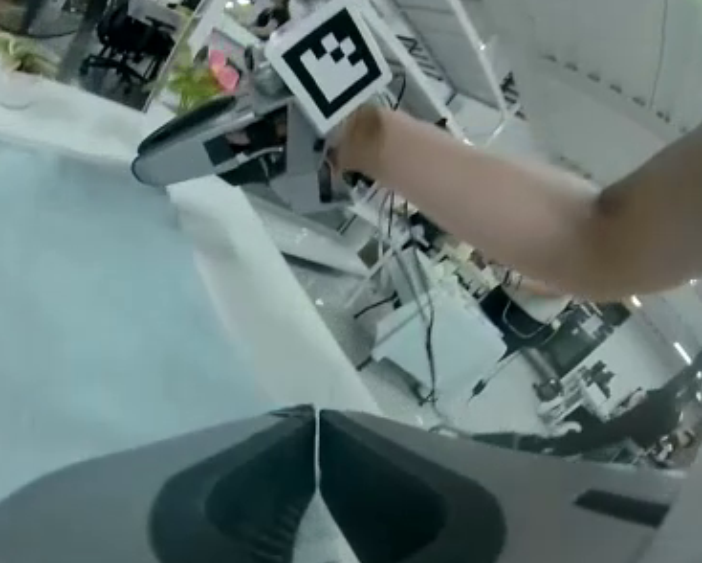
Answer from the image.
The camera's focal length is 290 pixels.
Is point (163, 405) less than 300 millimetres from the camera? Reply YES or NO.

YES.

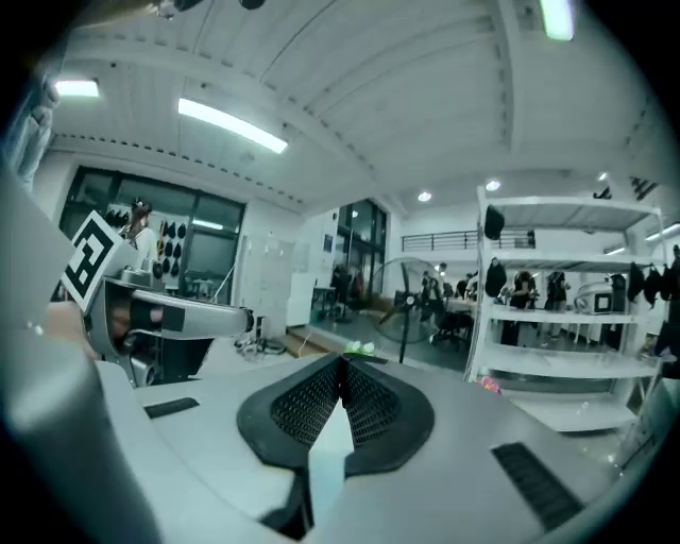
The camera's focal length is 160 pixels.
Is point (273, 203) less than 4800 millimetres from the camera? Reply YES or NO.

YES.

